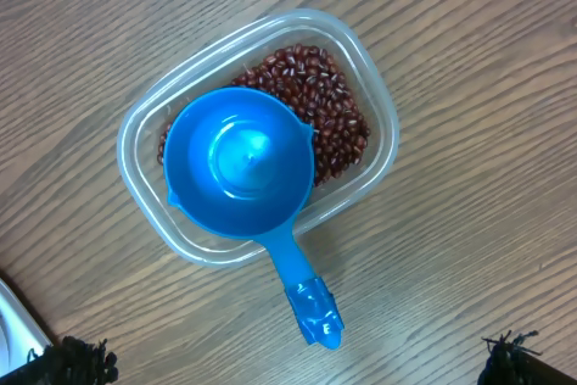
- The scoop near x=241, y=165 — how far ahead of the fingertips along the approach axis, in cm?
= 18.8
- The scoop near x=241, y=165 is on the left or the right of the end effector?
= left
